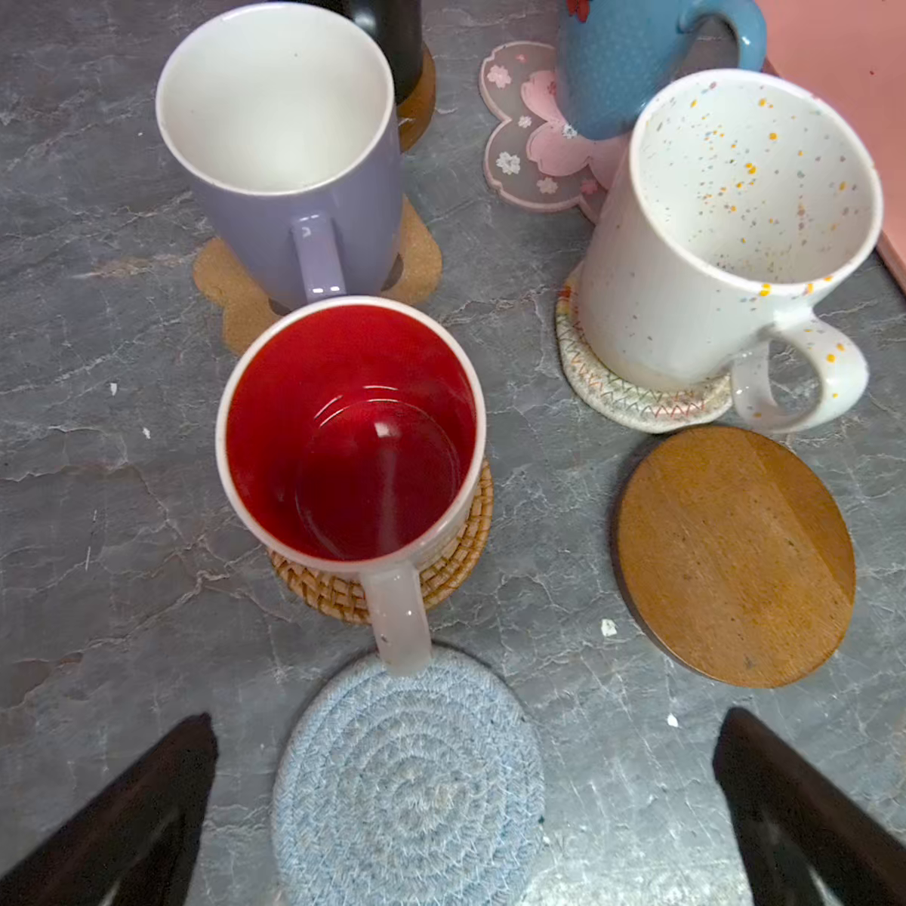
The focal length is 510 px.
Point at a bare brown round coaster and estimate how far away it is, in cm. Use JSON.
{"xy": [735, 549], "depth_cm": 23.1}
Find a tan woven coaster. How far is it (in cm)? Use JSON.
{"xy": [337, 596], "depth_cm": 22.5}
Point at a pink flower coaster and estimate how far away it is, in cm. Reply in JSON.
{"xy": [549, 167], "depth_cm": 29.8}
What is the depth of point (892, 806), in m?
0.214
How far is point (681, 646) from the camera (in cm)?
21.8
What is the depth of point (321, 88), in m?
0.224
